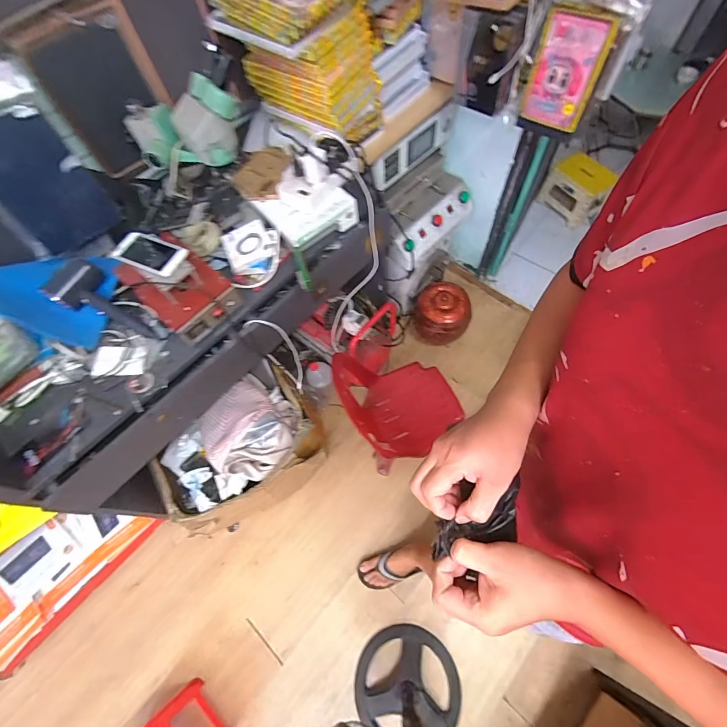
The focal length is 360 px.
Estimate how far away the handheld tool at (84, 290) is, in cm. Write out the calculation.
Edges: (42, 288), (161, 335)
Physical size across the view ≈ 29.0 cm
Size in the image = sqrt((161 - 42)^2 + (335 - 288)^2) = 128 px
Distance = focal length * physical size / size in the image = 360 * 29.0 / 128 = 81.6 cm
